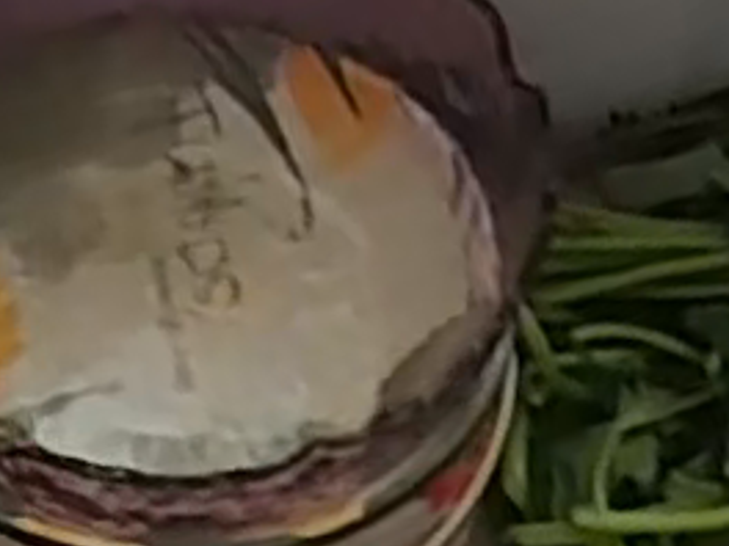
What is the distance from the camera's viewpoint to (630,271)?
0.564 m

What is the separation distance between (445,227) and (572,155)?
0.465 feet

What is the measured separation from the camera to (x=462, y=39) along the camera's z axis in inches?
18.84

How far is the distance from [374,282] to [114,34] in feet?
0.360

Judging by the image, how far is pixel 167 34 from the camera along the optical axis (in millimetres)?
520

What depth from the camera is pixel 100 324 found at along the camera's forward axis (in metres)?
0.515

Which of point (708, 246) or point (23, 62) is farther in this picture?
point (708, 246)

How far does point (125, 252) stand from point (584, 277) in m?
0.150

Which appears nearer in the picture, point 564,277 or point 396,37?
point 396,37

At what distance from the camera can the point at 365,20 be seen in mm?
497

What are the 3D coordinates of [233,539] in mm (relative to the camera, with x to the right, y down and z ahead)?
(-33, 67, 421)

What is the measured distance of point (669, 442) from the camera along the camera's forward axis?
53.0cm

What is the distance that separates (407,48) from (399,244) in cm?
5.6

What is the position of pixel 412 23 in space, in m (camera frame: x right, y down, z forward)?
(0.013, -0.070, 0.488)

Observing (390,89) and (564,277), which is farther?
(564,277)

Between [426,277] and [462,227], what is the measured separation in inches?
0.69

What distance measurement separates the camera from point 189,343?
518mm

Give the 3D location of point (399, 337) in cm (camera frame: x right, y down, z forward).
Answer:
(1.0, 1.9, 48.9)

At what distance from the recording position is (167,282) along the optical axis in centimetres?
52.9

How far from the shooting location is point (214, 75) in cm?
53.1

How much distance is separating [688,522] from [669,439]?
40mm
